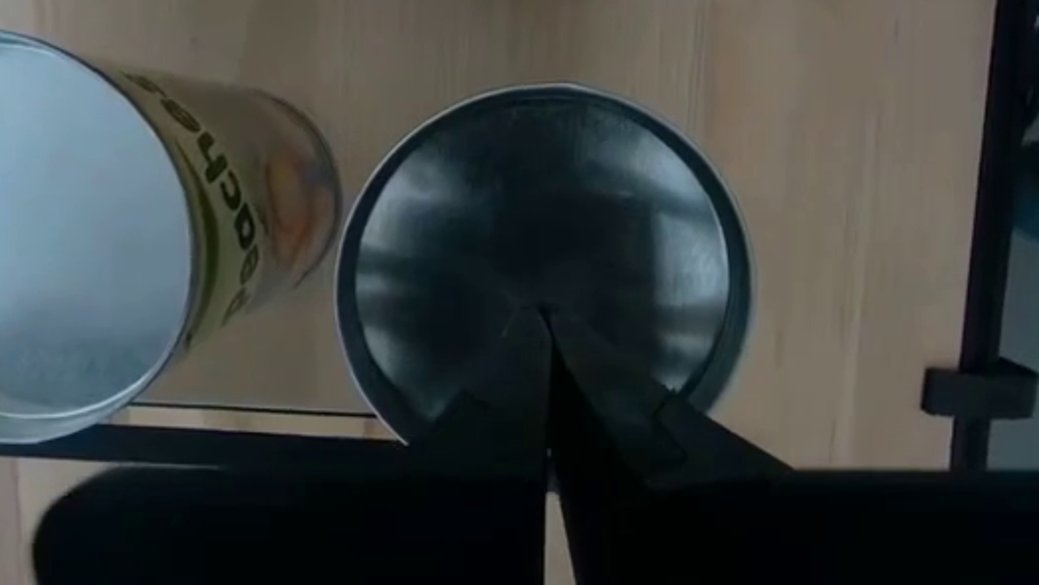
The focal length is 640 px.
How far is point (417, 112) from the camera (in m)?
0.196
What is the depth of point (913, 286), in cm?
35.2
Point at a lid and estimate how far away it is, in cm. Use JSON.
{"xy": [546, 207], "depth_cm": 12.1}
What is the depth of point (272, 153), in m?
0.153
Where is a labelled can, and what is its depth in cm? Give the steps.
Pixel: (102, 197)
Edges: (99, 60), (99, 419)
Span in pixels = 419 - 60 = 359 px
Real span ~ 6.3 cm
Depth = focal length * real span / span in pixels = 640 * 6.3 / 359 = 11.2 cm
